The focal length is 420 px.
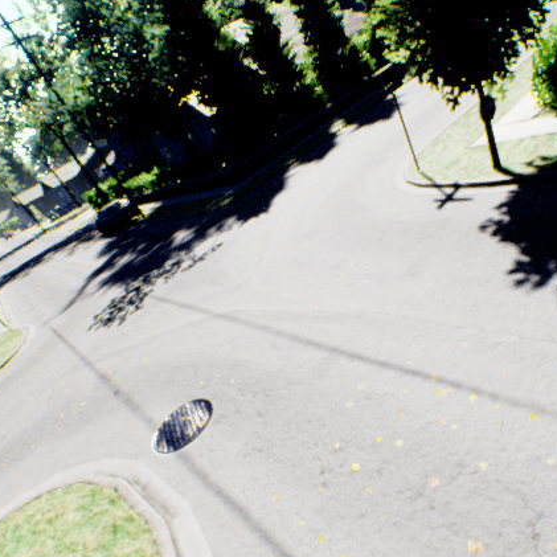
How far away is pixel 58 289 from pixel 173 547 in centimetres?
2073

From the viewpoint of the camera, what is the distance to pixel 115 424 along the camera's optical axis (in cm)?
827

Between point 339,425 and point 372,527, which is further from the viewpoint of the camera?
point 339,425

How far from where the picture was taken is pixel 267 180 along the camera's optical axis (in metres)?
20.6

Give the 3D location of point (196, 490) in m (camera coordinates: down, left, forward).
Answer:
(2.91, 1.11, 5.70)

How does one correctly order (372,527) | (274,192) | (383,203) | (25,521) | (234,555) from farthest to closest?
(274,192) > (383,203) > (25,521) > (234,555) > (372,527)

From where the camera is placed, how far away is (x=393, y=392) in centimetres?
535

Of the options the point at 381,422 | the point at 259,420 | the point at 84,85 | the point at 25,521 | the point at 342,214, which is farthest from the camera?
the point at 84,85

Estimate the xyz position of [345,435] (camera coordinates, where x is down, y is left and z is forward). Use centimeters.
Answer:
(199, -86, 512)

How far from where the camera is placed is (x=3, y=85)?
4446 cm

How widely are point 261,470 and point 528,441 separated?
10.5ft

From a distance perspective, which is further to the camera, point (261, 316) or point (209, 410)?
point (261, 316)

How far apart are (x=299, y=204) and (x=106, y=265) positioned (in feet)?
39.6

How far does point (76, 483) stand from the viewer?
707cm

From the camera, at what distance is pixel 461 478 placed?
3913 millimetres

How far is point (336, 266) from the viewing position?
367 inches

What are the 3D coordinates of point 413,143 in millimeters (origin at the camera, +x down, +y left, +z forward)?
(-4559, -4659, 14527)

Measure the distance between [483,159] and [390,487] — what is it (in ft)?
28.5

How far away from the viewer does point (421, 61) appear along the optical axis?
8905 mm

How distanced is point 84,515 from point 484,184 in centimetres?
968

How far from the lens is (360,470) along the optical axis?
15.1 ft

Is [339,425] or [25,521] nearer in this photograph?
[339,425]

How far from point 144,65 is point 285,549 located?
88.5 feet
